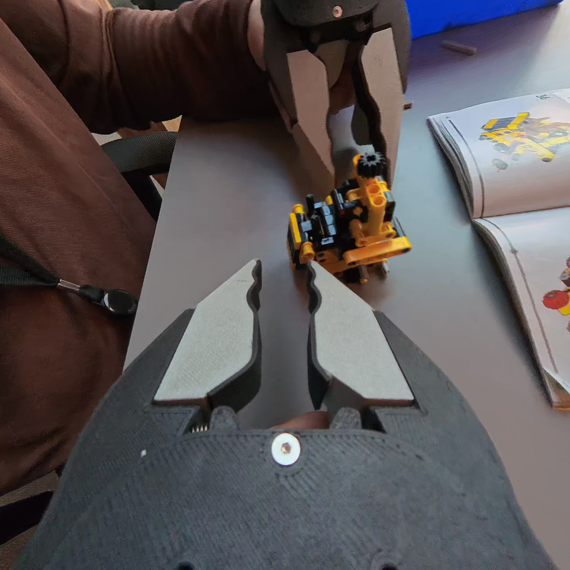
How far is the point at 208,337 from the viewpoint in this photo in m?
0.08

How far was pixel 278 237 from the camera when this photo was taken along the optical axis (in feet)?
0.67

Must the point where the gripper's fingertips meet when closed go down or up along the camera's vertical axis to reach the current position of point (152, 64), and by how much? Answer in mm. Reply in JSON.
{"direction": "up", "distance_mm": 232}

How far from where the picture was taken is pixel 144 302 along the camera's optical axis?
207 millimetres

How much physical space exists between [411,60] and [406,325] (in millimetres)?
304

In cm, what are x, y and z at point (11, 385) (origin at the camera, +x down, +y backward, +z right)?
(8.0, -19.1, -21.8)

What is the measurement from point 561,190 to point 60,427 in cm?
44.2

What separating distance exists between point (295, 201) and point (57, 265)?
0.732 ft

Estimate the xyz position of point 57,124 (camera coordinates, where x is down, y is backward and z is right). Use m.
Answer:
(-0.152, -0.227, -0.216)

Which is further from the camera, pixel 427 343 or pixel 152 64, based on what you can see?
pixel 152 64

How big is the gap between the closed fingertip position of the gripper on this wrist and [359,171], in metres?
0.07

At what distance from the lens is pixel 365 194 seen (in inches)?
5.11

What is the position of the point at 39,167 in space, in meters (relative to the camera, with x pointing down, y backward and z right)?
(-0.101, -0.206, -0.212)

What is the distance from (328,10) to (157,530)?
0.806 feet

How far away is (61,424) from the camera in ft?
0.74

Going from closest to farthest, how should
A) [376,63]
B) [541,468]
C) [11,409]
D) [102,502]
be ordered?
[102,502] < [541,468] < [376,63] < [11,409]

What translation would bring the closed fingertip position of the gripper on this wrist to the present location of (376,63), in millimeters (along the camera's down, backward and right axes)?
(-137, -10, 63)

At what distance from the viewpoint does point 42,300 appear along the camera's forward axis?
0.20 meters

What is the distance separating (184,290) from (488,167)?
245 millimetres

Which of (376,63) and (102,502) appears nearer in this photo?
(102,502)

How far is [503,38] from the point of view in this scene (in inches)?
9.70

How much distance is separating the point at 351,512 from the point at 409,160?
24.2 cm

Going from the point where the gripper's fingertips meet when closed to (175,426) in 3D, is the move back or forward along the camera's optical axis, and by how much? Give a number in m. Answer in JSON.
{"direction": "back", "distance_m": 0.095}

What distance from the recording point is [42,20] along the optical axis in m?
0.23

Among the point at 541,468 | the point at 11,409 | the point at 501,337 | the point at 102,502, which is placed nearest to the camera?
the point at 102,502

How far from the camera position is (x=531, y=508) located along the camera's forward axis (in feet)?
0.35
